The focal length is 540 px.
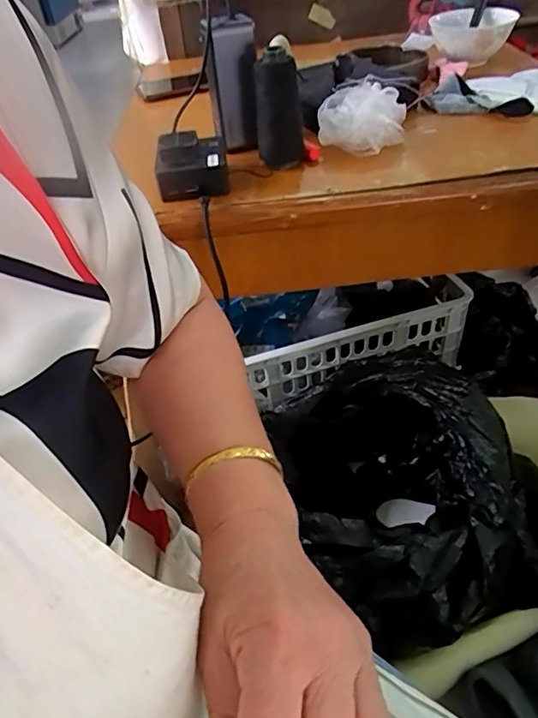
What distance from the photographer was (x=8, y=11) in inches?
7.88

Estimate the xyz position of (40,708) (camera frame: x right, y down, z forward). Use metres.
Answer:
(-0.085, 0.130, 0.201)

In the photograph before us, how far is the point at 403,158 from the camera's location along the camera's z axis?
0.591 meters

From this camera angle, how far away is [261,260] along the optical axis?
61.3cm

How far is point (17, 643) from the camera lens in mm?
189

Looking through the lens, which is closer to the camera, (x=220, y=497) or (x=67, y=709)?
(x=67, y=709)

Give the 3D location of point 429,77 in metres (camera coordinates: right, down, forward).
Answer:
(0.242, -0.424, 0.812)

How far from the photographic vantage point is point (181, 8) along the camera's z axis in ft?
3.166

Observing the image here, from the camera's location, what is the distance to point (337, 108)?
59.8cm

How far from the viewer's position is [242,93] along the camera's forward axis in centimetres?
60.4

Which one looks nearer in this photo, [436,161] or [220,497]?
[220,497]

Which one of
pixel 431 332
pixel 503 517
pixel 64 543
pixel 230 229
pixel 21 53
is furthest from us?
pixel 431 332

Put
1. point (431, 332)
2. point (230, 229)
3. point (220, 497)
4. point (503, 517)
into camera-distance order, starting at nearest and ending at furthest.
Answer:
point (220, 497), point (230, 229), point (503, 517), point (431, 332)

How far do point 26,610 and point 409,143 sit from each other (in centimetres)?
60.2

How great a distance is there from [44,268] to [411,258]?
0.449m

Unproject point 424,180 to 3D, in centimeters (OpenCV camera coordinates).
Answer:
(15.9, -18.2, 54.9)

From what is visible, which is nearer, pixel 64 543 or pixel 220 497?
pixel 64 543

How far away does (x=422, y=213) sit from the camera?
21.37 inches

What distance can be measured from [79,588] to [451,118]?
670 millimetres

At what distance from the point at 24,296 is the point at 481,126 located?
2.006ft

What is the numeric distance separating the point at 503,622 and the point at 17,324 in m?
0.684

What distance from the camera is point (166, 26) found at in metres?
0.980

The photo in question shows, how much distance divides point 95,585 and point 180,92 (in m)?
1.036
